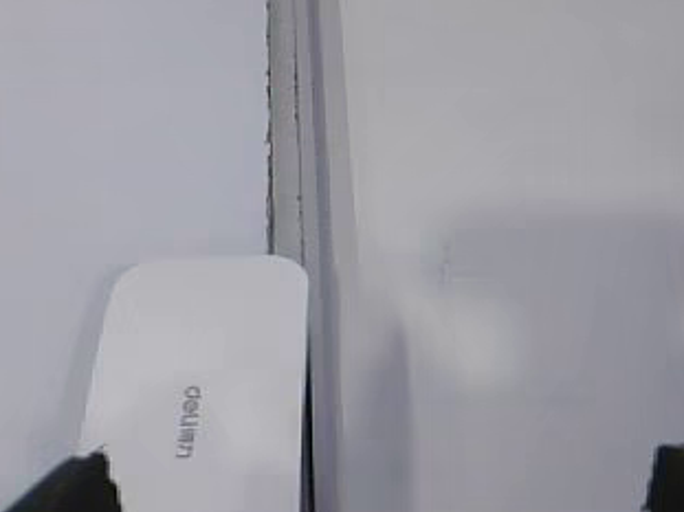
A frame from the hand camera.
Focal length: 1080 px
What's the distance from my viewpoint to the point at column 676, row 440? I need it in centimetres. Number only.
33.7
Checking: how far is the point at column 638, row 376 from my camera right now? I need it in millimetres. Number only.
352
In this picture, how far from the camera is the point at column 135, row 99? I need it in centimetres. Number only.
43.1
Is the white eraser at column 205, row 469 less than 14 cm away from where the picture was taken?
nope
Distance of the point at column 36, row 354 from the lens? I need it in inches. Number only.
14.1
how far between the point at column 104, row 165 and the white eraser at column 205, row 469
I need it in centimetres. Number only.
16.2
